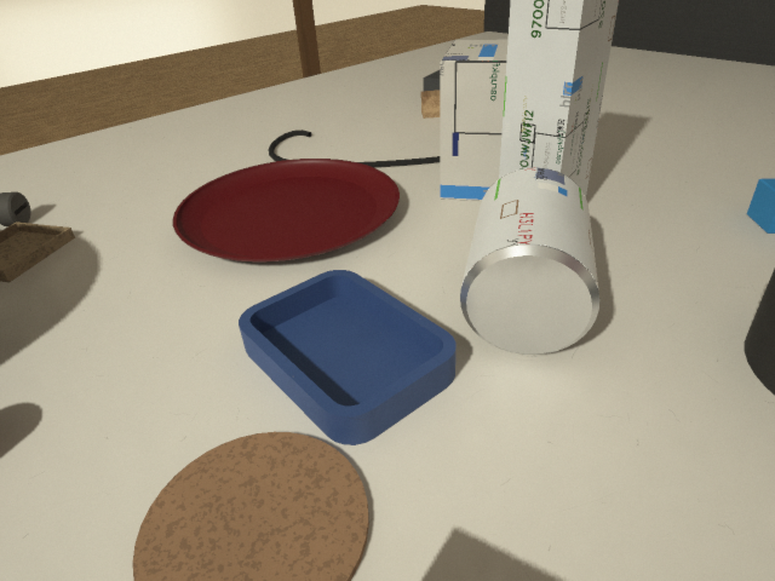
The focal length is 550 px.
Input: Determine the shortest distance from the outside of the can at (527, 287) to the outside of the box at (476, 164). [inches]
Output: 3.7
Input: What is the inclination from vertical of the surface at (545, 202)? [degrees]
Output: 82
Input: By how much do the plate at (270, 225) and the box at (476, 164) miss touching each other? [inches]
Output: 1.5
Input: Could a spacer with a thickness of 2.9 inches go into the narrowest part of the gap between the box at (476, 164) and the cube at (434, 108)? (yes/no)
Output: yes
